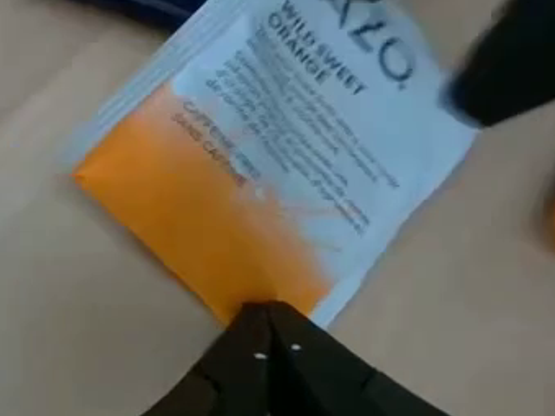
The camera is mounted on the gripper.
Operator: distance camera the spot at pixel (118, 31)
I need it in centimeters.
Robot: about 9.7 cm
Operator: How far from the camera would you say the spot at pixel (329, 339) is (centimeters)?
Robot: about 8.8 cm
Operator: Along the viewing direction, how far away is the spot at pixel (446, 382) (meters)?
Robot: about 0.112 m
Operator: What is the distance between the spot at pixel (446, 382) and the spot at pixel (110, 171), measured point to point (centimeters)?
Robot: about 7.9 cm
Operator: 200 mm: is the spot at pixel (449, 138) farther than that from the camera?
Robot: no
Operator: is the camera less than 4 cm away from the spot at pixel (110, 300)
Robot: no
